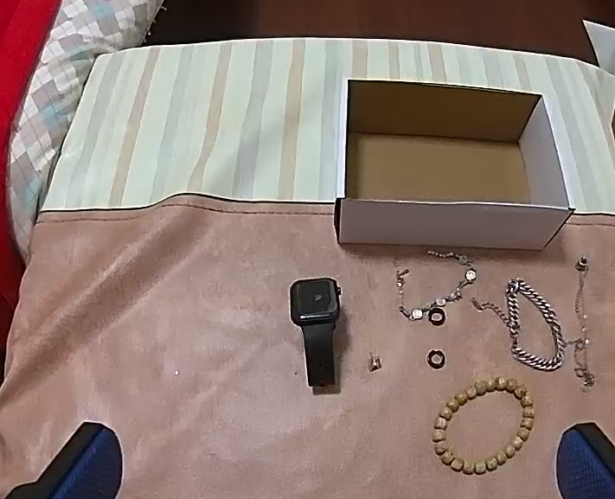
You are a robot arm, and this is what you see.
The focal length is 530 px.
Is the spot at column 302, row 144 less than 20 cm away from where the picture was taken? no
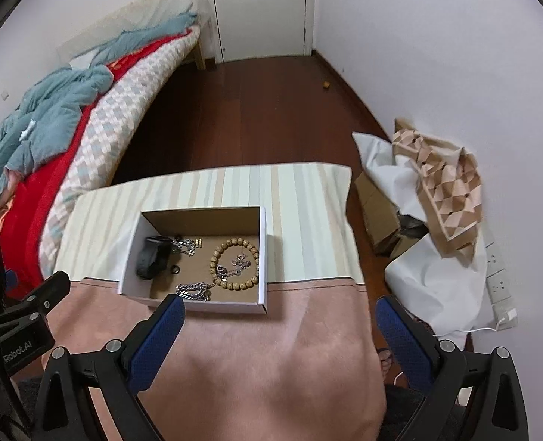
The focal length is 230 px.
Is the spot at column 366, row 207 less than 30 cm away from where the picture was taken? no
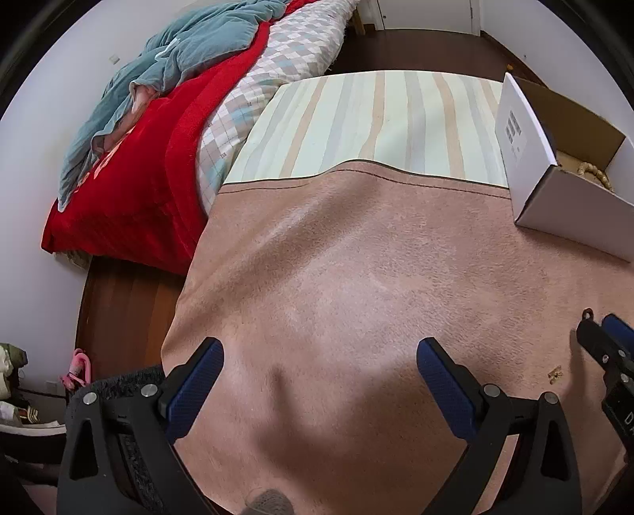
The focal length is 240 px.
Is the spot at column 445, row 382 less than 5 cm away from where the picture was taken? no
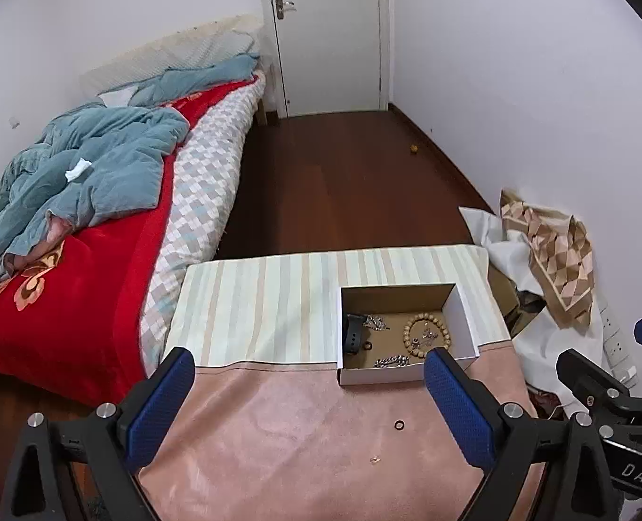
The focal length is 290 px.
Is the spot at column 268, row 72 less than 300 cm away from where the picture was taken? yes
